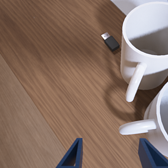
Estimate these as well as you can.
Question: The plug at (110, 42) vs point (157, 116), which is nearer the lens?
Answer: point (157, 116)

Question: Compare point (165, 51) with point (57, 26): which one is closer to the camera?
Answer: point (165, 51)

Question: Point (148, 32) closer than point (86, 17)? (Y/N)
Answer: Y

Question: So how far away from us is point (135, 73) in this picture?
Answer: 166 millimetres

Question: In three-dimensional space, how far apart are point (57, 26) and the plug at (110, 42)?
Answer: 113 millimetres

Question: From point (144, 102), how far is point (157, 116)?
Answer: 88 millimetres

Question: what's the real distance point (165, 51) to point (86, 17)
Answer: 161 millimetres

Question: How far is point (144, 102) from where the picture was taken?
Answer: 235 millimetres

